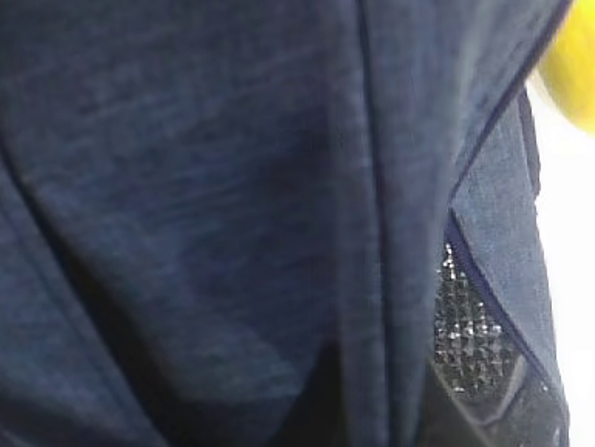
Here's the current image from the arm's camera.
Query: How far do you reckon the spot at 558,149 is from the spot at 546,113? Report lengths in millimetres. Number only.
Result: 17
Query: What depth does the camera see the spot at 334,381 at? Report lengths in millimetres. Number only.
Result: 104
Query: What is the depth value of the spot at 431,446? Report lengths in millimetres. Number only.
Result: 87
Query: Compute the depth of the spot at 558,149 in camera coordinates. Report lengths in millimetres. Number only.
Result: 340
